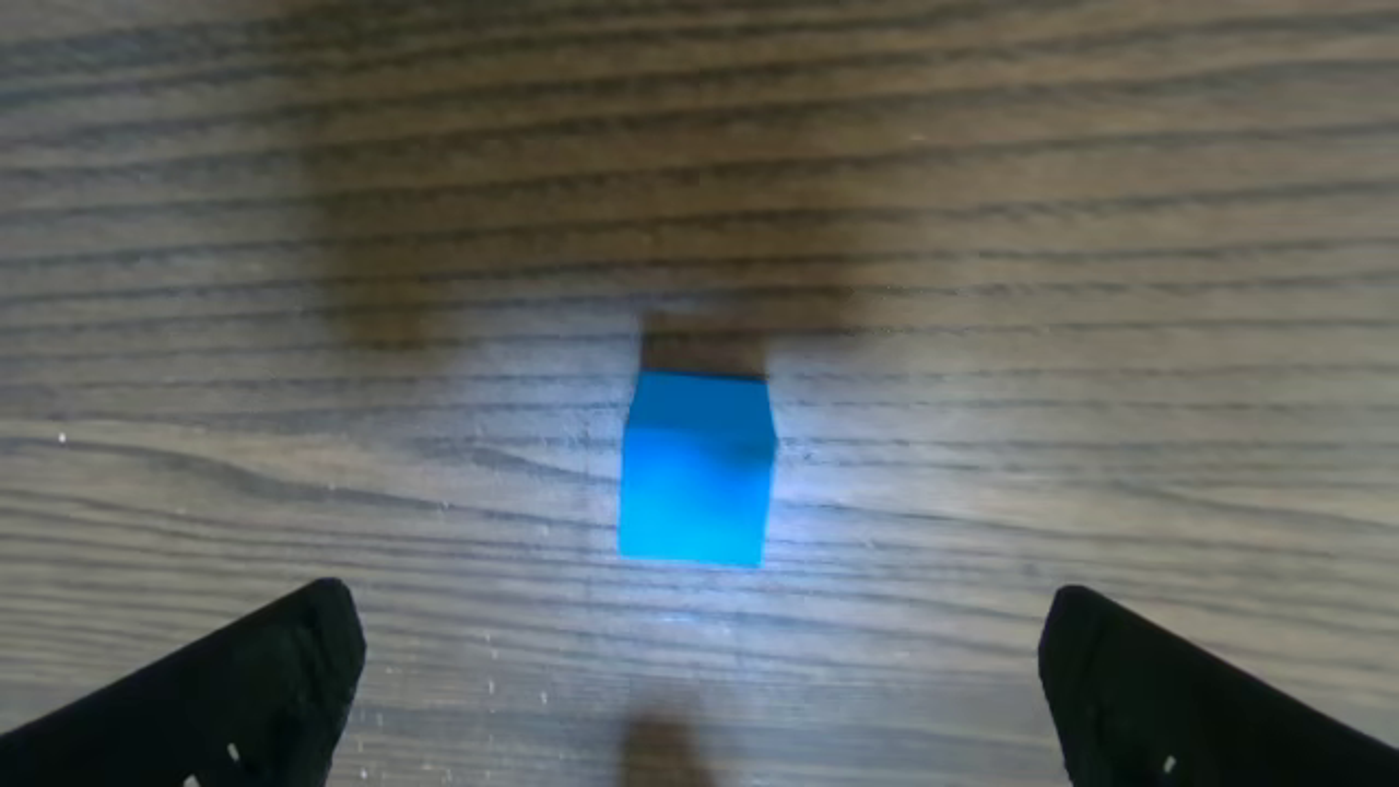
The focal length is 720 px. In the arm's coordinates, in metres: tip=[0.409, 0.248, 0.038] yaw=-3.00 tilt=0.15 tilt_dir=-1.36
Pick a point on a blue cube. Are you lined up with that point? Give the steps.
Blue cube: pixel (702, 438)
Spot straight below the gripper: (702, 517)
Offset right in the image ≈ 0.000 m
Offset up in the image ≈ 0.014 m
Image right, in the arm's axes = (cos(yaw), sin(yaw)) = (cos(-3.00), sin(-3.00)) = (-0.990, -0.141)
Image up, in the arm's axes = (-sin(yaw), cos(yaw)) = (0.141, -0.990)
Move = offset right * image right + offset up * image up = 0.000 * (-0.990, -0.141) + 0.014 * (0.141, -0.990) = (0.002, -0.014) m
New position = tip + move = (0.409, 0.248) + (0.002, -0.014) = (0.411, 0.234) m
Length of the move = sqrt(0.002^2 + (-0.014)^2) = 0.014 m
Lined up (within 0.02 m)? 0.014 < 0.02, so yes
